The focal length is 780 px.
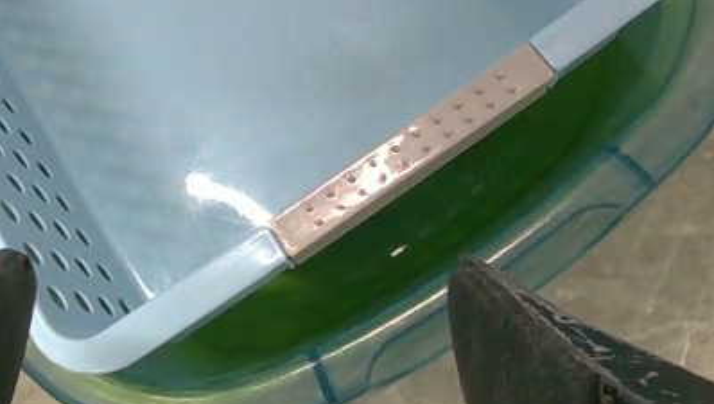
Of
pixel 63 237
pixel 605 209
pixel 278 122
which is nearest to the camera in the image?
pixel 605 209

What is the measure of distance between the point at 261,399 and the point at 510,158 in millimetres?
146

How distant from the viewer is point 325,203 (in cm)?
19.0

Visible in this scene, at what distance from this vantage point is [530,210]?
219 mm

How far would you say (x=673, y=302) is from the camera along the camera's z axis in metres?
0.35

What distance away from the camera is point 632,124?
0.22 m

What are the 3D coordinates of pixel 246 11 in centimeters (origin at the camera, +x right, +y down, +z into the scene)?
(-4.3, -7.4, 29.8)

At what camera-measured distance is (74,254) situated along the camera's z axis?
0.24 metres

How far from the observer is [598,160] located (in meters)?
0.21

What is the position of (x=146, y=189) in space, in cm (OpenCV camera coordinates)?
(-7.8, -0.5, 28.0)

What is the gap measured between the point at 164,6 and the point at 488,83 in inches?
6.27

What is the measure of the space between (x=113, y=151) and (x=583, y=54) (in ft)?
0.57

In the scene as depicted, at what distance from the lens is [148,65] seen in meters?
0.29

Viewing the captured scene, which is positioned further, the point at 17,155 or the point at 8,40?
the point at 8,40

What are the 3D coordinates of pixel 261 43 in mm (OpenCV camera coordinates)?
(-37, -61, 294)

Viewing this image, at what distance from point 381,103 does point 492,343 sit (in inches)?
6.88

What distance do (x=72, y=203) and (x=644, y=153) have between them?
0.18m

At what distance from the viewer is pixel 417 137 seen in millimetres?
192

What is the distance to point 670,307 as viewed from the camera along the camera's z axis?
35.3 centimetres

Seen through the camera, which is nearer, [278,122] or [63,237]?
[63,237]

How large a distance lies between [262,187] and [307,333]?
55mm

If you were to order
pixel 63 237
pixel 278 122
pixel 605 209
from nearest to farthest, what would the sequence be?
1. pixel 605 209
2. pixel 63 237
3. pixel 278 122

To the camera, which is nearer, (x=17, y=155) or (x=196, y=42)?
(x=17, y=155)
